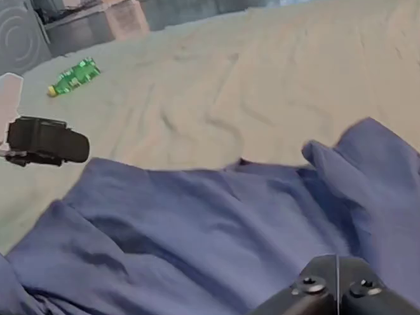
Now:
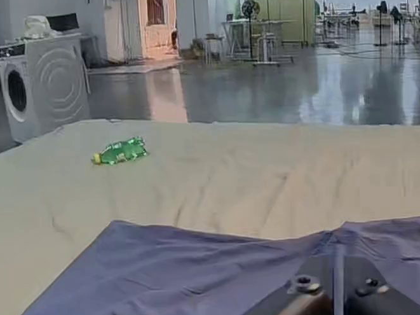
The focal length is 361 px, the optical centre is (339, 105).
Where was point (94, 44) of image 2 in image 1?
out of view
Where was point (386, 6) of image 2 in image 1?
out of view
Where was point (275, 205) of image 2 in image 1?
[226, 84]
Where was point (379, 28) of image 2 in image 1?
out of view
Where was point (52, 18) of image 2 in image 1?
out of view
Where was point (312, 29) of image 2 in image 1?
out of view
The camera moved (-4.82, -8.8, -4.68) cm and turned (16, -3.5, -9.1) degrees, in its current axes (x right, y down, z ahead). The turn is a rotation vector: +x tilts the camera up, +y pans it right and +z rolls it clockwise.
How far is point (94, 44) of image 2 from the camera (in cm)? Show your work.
Same point in image 1: out of view, so can't triangulate
Depth ≈ 646.3 cm
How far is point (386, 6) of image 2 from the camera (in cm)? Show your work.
Same point in image 1: out of view, so can't triangulate
Depth ≈ 694.7 cm
